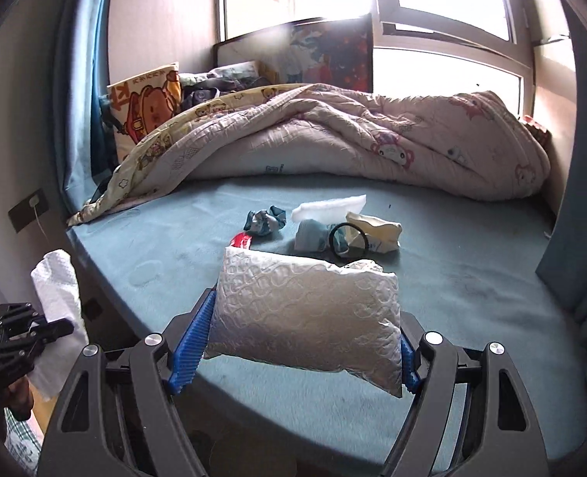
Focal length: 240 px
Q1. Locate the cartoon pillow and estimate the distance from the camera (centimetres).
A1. (144, 103), 56 centimeters

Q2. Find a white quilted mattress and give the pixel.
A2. not in this picture

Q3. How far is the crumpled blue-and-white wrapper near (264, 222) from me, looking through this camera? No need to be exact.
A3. approximately 36 centimeters

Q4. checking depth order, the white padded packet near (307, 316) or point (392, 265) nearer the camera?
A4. the white padded packet near (307, 316)

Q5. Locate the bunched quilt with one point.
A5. (369, 142)

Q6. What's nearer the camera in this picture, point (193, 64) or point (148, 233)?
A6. point (148, 233)

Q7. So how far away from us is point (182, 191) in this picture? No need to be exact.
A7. approximately 56 centimeters

